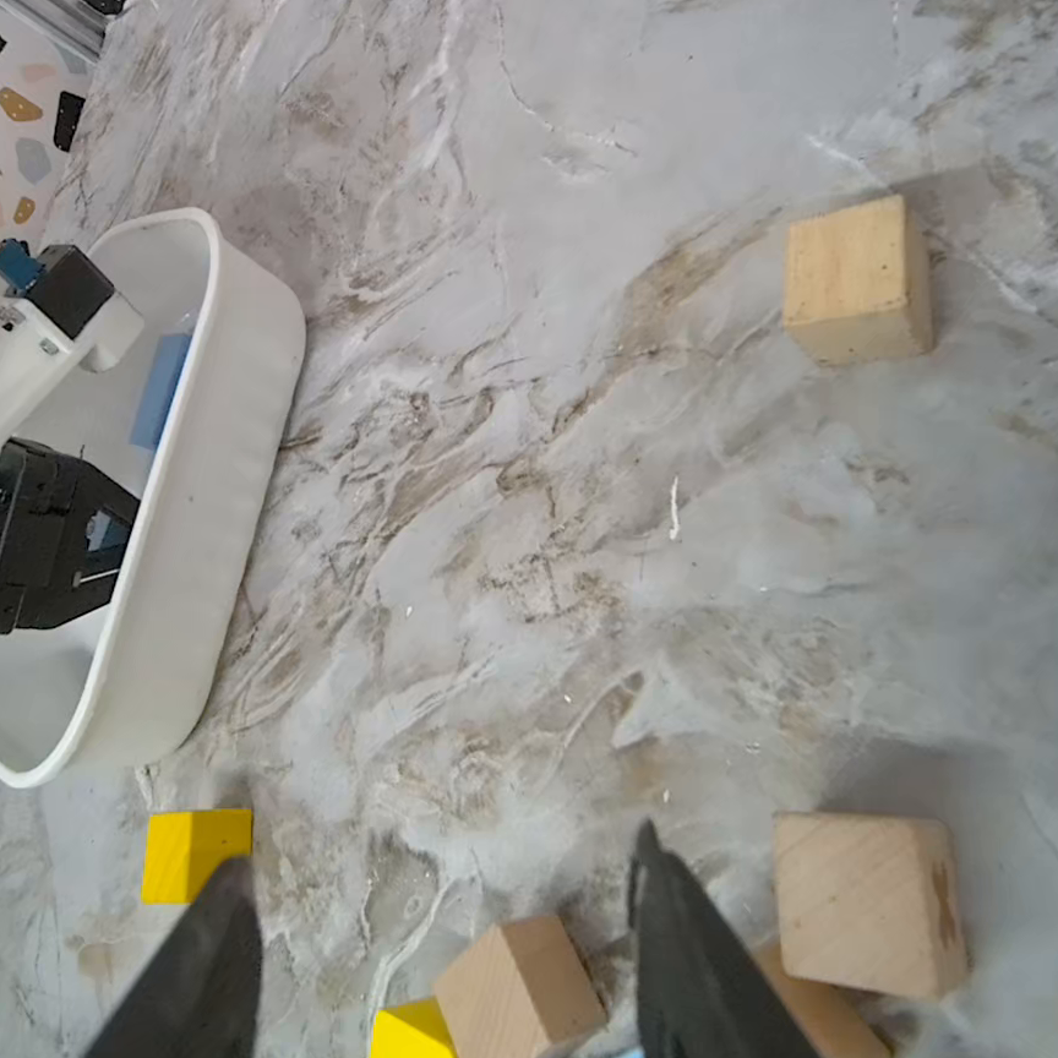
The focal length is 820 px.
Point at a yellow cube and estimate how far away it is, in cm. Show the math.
Position in the image: (192, 840)
Edge pixels: (145, 856), (241, 856)
Span in pixels = 241 - 145 = 96 px
Actual span ≈ 3.7 cm
Distance = focal length · actual span / span in pixels = 820 · 3.7 / 96 = 31.6 cm
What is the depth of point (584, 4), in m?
0.35
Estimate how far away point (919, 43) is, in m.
0.25
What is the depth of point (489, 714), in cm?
27.7
